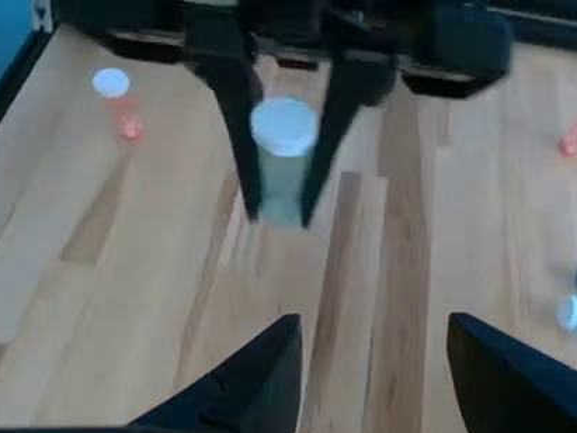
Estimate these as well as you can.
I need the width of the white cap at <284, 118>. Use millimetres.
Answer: 27 millimetres
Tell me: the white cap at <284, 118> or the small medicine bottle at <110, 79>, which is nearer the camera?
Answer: The white cap
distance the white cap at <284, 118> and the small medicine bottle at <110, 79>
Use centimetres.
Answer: 26.6 centimetres
